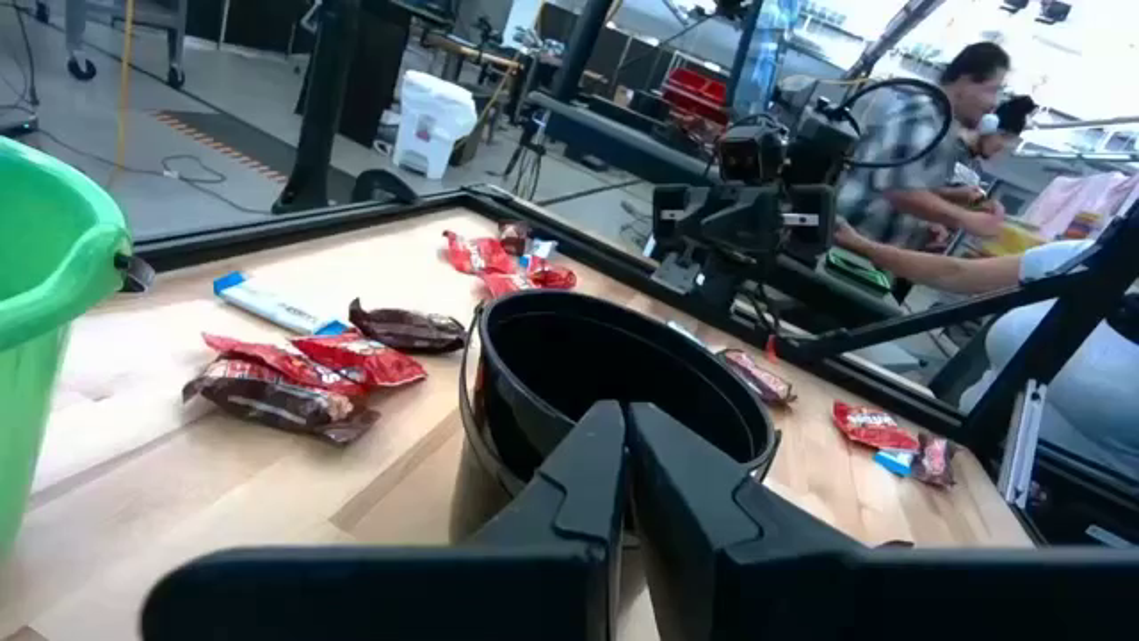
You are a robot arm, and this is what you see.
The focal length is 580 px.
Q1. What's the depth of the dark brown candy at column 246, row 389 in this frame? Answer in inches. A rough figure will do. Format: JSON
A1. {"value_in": 12}

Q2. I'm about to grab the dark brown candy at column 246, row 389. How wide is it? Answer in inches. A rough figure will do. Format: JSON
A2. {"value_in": 1}

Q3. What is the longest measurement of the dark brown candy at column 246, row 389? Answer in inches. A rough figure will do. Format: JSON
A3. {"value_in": 4}

